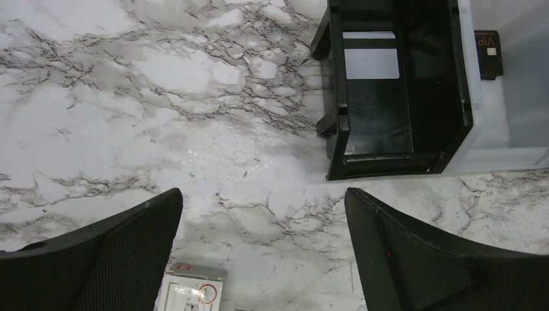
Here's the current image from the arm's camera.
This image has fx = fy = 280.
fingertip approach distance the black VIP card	23.7 centimeters.
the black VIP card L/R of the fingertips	Right.
